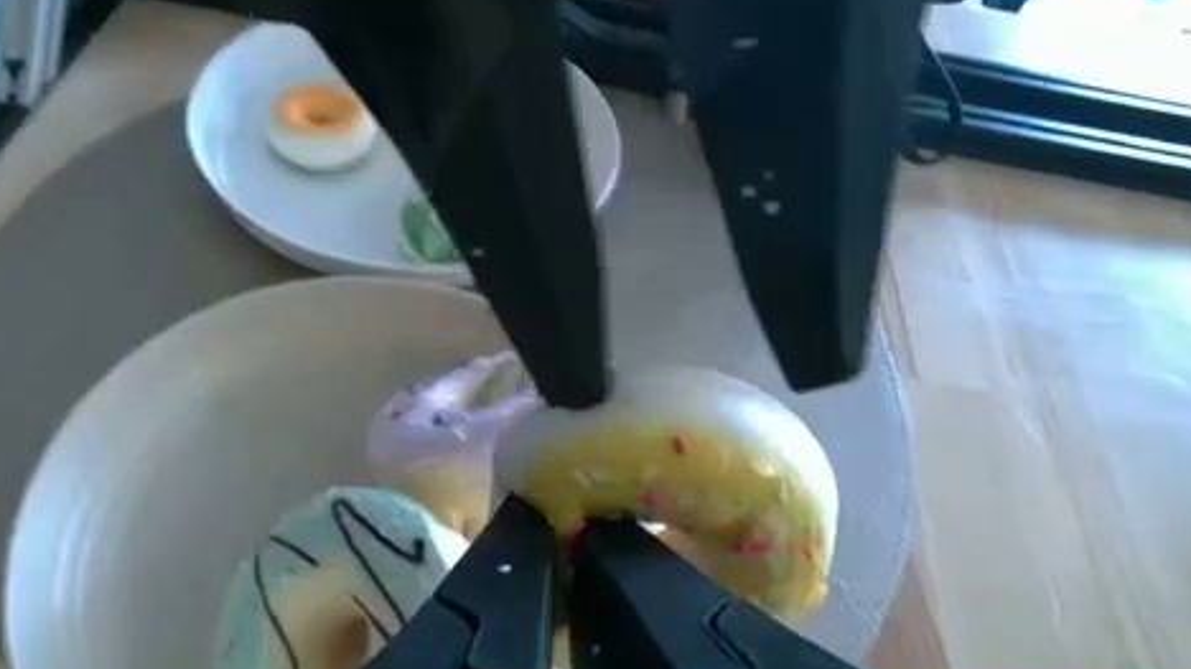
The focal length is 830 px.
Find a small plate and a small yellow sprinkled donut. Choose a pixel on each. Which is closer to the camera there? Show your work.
Small plate: at (324, 217), depth ~ 36.0 cm
Small yellow sprinkled donut: at (690, 454), depth ~ 10.8 cm
Comparison: 10.8 < 36.0
Answer: small yellow sprinkled donut
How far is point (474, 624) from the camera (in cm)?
6.9
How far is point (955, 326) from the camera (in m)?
0.38
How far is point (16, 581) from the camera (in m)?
0.22
